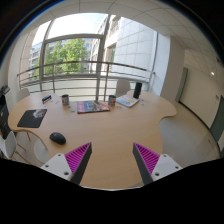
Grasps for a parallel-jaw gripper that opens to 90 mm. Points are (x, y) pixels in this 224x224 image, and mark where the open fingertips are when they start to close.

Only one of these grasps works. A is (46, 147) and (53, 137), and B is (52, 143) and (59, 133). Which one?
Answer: B

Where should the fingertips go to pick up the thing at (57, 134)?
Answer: [[59, 145], [64, 136]]

